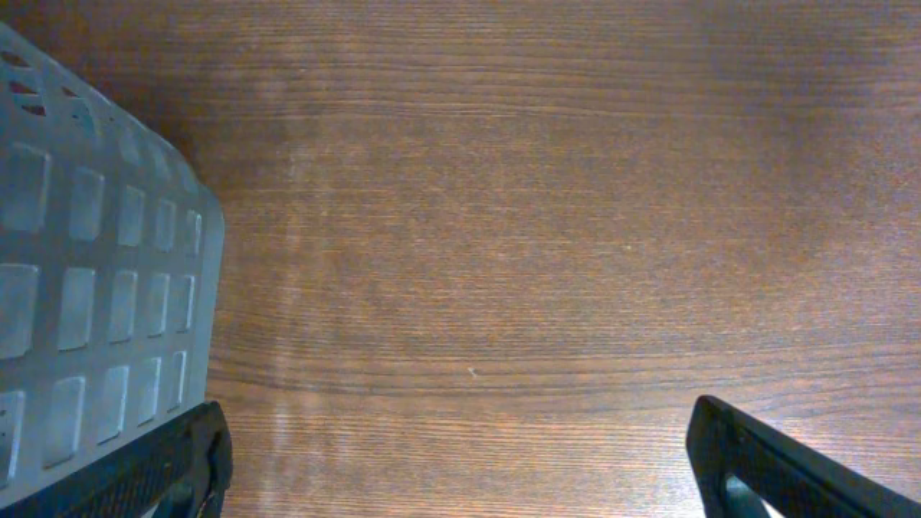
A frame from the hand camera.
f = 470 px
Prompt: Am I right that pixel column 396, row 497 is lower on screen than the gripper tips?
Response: Yes.

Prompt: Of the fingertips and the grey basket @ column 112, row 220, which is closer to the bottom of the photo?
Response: The fingertips are closer to the bottom edge than the grey basket @ column 112, row 220.

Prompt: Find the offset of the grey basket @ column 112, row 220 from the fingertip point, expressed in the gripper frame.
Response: 12.7 centimetres to the left, 1.0 centimetres up and 8.8 centimetres forward in the gripper frame.

